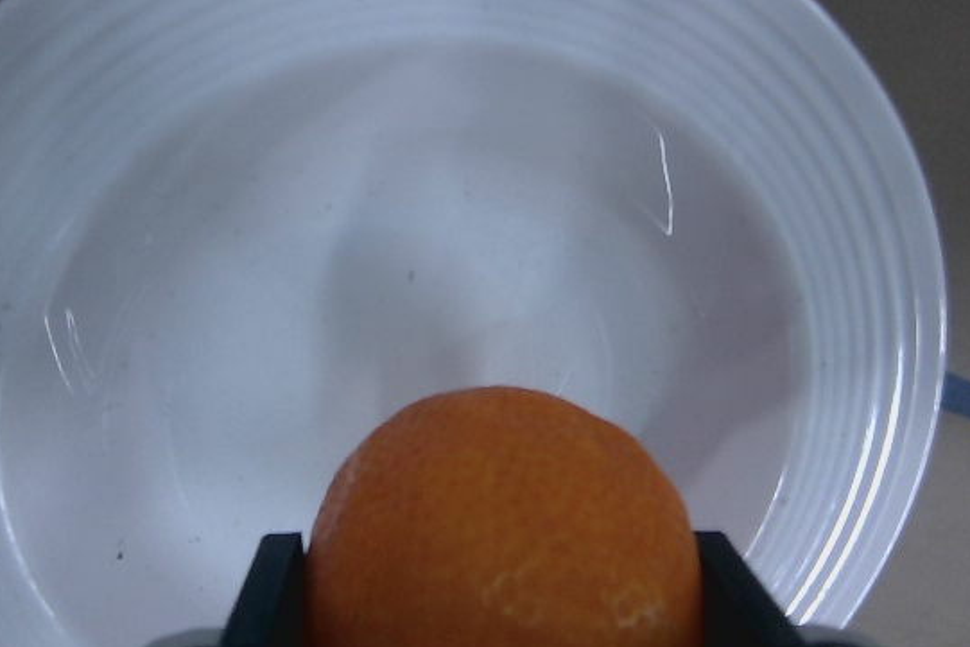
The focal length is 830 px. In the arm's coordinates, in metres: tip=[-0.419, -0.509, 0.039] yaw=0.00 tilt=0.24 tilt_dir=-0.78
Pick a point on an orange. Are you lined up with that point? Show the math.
Orange: at (502, 552)
Going straight down, the gripper lands at: (473, 536)
Gap right in the image ≈ -0.006 m, after correcting for the viewing angle (in raw pixels, the point is right of the landing spot)
Gap up in the image ≈ 0.029 m
Image right, in the arm's axes = (cos(yaw), sin(yaw)) = (cos(0.00), sin(0.00)) = (1.000, 0.000)
Image up, in the arm's axes = (-sin(yaw), cos(yaw)) = (0.000, 1.000)
Move = gap right × image right + gap up × image up = -0.006 × (1.000, 0.000) + 0.029 × (0.000, 1.000) = (-0.006, 0.029) m
Target = tip + move = (-0.419, -0.509) + (-0.006, 0.029) = (-0.425, -0.480) m
Distance to move = √((-0.006)² + 0.029²) = 0.030 m
Lined up (within 0.02 m)? 0.030 ≥ 0.02, so no
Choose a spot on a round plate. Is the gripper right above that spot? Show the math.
Round plate: at (355, 135)
Going straight down, the gripper lands at: (473, 536)
Gap right in the image ≈ -0.020 m
Gap up in the image ≈ 0.083 m
Image right, in the arm's axes = (cos(yaw), sin(yaw)) = (cos(0.00), sin(0.00)) = (1.000, 0.000)
Image up, in the arm's axes = (-sin(yaw), cos(yaw)) = (0.000, 1.000)
Move = gap right × image right + gap up × image up = -0.020 × (1.000, 0.000) + 0.083 × (0.000, 1.000) = (-0.020, 0.083) m
Target = tip + move = (-0.419, -0.509) + (-0.020, 0.083) = (-0.439, -0.426) m
Distance to move = √((-0.020)² + 0.083²) = 0.085 m
Lined up (within 0.02 m)? 0.085 ≥ 0.02, so no
